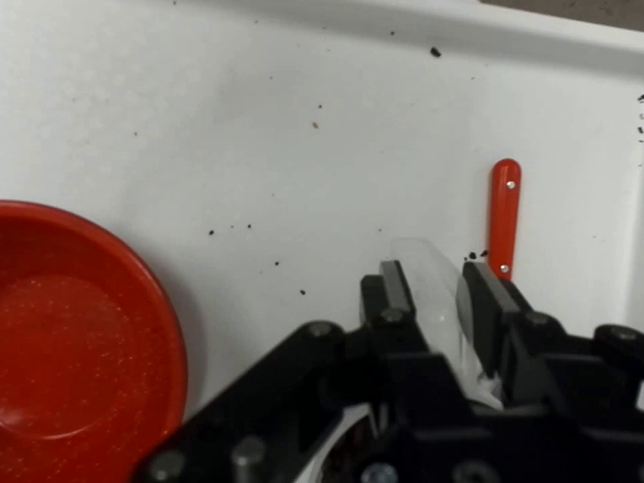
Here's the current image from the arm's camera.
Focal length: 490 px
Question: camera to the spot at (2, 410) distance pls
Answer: Around 277 millimetres.

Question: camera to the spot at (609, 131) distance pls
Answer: Around 305 millimetres.

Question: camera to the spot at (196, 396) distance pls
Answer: Around 288 millimetres.

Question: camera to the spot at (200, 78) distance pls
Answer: Around 286 millimetres.

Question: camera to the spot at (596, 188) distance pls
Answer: Around 304 millimetres.

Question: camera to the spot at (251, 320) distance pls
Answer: Around 289 millimetres.

